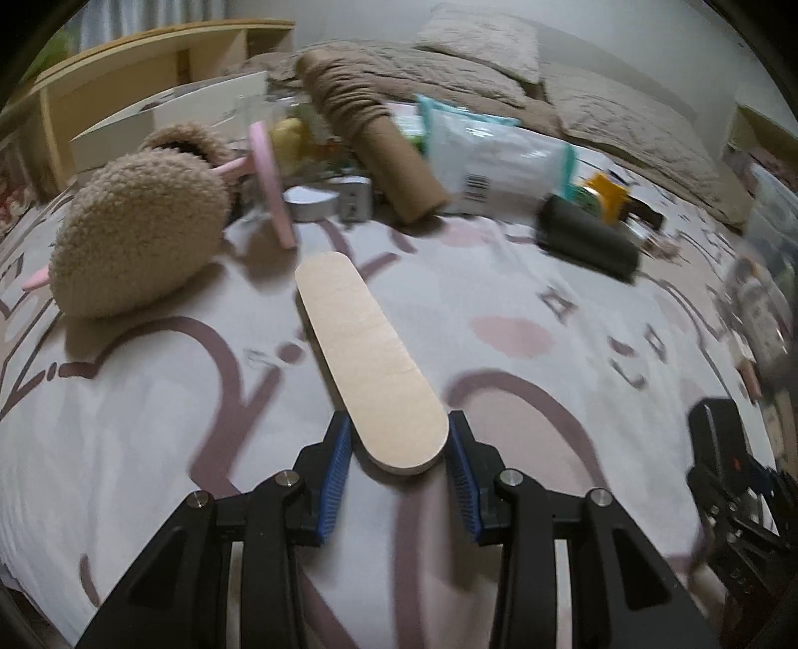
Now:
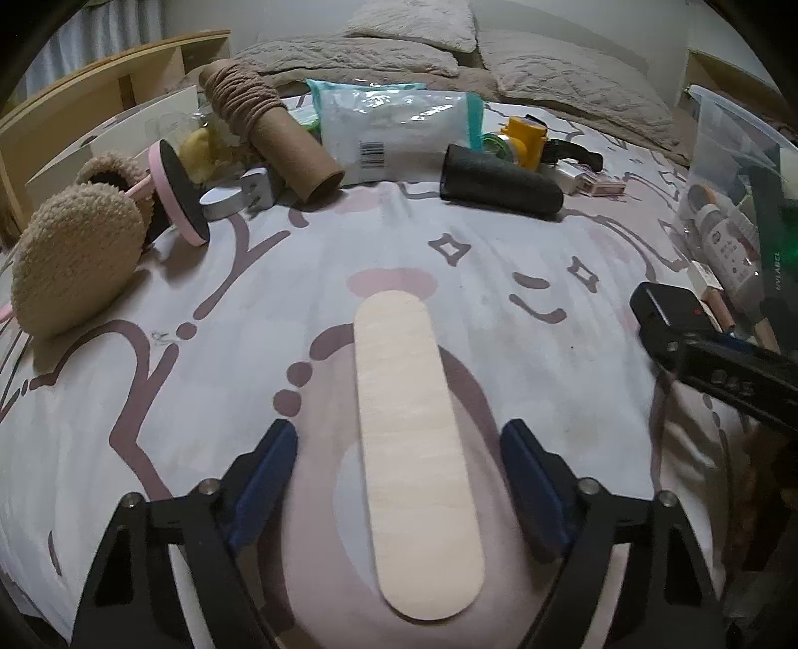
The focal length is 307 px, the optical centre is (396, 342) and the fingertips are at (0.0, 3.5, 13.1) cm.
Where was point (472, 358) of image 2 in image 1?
[586, 419]
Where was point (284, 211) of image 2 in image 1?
[384, 230]
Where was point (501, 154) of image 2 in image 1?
[588, 208]
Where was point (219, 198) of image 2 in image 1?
[312, 199]
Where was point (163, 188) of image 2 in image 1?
[269, 177]
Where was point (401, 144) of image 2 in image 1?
[503, 183]
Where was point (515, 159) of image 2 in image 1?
[601, 215]
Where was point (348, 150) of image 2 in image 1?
[454, 178]
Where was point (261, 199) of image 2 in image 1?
[357, 210]
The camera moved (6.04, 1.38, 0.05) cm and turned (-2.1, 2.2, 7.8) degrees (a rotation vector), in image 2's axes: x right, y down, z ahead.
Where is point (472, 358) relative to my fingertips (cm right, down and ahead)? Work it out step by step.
Match in image 1: (586, 419)
Lens distortion: too large to triangulate
Estimated depth ≈ 13.4 cm
Right of the camera = (x − centre x) × depth / focal length = (472 − 396) × 13.4 / 307 = 3.3 cm
Down from the camera = (y − centre y) × depth / focal length = (358 − 342) × 13.4 / 307 = 0.7 cm
Offset = (right, down, depth) − fingertips = (3.3, 0.7, 13.4) − (0.0, 3.5, 13.1) = (3.3, -2.8, 0.3) cm
If I closed now, would that point be between the fingertips? no
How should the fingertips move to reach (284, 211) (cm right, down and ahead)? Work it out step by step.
Match in image 1: (384, 230)
Lens distortion: too large to triangulate
Estimated depth ≈ 21.8 cm
Right of the camera ≈ -9.0 cm
Down from the camera ≈ -10.5 cm
Offset = (right, down, depth) − fingertips = (-9.0, -10.5, 21.8) − (0.0, 3.5, 13.1) = (-9.0, -14.0, 8.7) cm
If I closed now, would that point be between the fingertips? no
